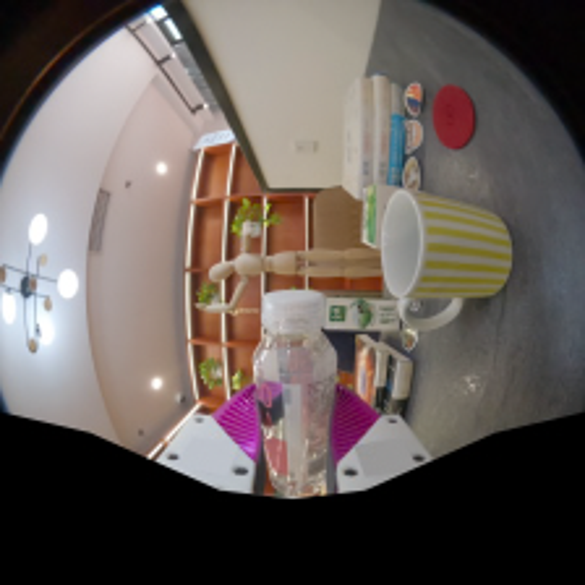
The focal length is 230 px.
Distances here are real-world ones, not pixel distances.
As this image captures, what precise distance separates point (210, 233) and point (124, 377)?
1.831 metres

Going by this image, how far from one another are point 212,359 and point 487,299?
2597 mm

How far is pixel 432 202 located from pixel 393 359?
0.851 ft

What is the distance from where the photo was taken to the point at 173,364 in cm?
225.4

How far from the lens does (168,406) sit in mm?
2046

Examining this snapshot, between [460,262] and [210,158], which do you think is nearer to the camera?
[460,262]

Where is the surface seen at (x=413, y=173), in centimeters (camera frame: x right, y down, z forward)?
(17.5, -17.2, 26.6)

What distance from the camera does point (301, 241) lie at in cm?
241.5

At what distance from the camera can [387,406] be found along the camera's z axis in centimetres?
30.9

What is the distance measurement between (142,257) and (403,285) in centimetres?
221.1

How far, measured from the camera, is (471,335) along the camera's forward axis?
0.544ft

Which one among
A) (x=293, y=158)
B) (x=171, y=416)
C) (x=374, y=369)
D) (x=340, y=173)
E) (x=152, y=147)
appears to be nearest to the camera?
(x=374, y=369)

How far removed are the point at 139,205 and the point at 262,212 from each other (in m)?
1.255

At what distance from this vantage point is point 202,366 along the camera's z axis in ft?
7.513

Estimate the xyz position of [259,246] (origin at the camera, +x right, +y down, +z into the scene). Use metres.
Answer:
(-0.371, -0.483, 2.435)

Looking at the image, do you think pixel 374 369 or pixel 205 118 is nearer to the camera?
pixel 374 369

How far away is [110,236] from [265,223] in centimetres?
148.4

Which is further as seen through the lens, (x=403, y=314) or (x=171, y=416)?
(x=171, y=416)

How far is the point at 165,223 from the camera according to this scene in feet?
6.759

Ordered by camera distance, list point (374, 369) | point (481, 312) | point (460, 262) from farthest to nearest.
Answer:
point (374, 369) > point (481, 312) > point (460, 262)

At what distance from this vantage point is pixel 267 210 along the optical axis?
225.8 centimetres

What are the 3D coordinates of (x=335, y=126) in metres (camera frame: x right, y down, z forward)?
(0.147, -0.582, 0.641)

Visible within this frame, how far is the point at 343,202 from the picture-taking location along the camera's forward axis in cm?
95.5
